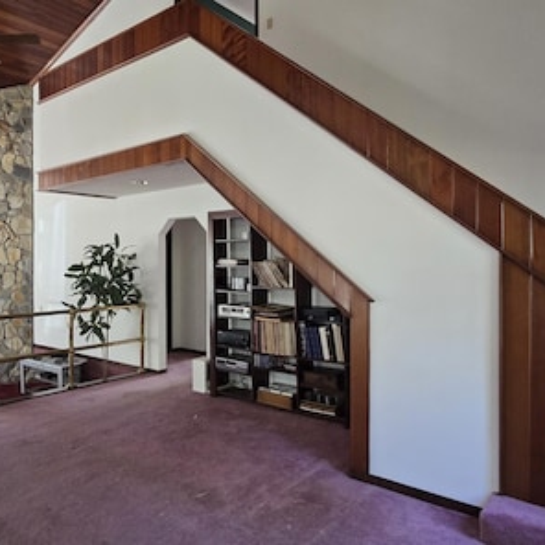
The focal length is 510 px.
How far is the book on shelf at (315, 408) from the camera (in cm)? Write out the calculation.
Opposite edges: (298, 405), (336, 413)
Actual size ≈ 34.6 cm
Apparent size = sqrt((336 - 298)^2 + (413 - 405)^2) = 39 px
Distance from the camera = focal length * actual size / apparent size = 510 * 34.6 / 39 = 452.5 cm
